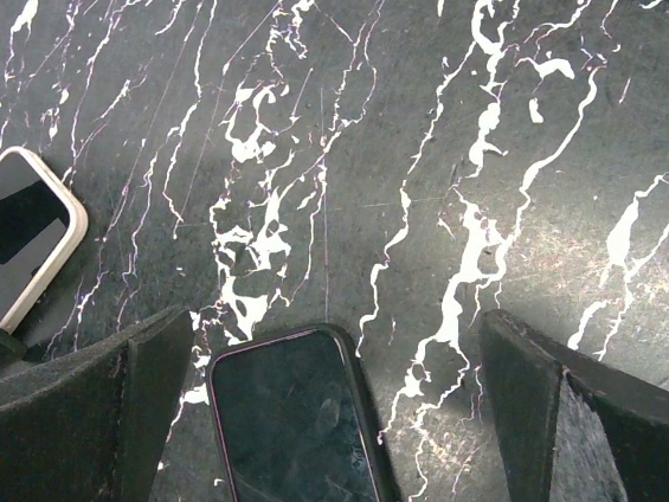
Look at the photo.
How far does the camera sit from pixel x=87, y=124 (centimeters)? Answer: Approximately 30.9 cm.
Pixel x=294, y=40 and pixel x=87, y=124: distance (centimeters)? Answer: My estimate is 13.6 cm.
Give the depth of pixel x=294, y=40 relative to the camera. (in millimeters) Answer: Depth: 265 mm.
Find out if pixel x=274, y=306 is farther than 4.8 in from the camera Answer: Yes
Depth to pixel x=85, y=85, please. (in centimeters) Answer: Its depth is about 31.2 cm.
